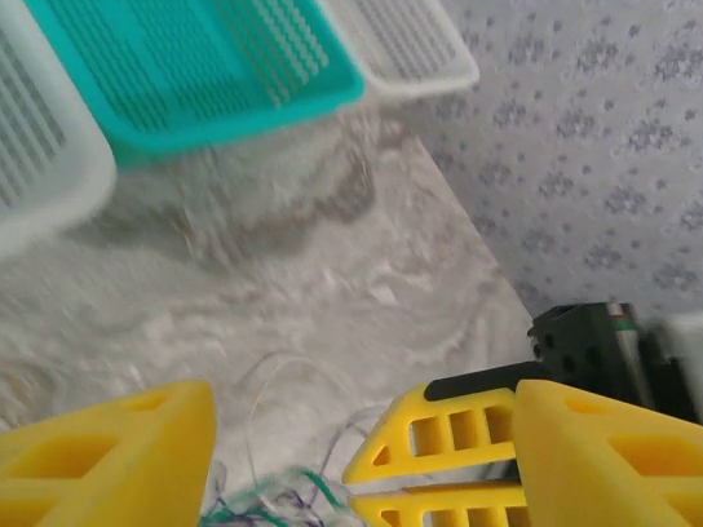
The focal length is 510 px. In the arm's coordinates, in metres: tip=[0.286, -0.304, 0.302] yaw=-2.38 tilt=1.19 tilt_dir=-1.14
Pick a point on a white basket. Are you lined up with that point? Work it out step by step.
White basket: pixel (23, 155)
Going straight down, the gripper lands at: (37, 520)
Offset right in the image ≈ -0.081 m
Offset up in the image ≈ 0.177 m
Image right, in the arm's axes = (cos(yaw), sin(yaw)) = (cos(-2.38), sin(-2.38)) = (-0.724, -0.690)
Image up, in the arm's axes = (-sin(yaw), cos(yaw)) = (0.690, -0.724)
Move = offset right * image right + offset up * image up = -0.081 * (-0.724, -0.690) + 0.177 * (0.690, -0.724) = (0.181, -0.072) m
Target = tip + move = (0.286, -0.304) + (0.181, -0.072) = (0.467, -0.376) m
Distance to move = sqrt(0.181^2 + (-0.072)^2) = 0.195 m
Lined up (within 0.02 m)? 0.195 >= 0.02, so no
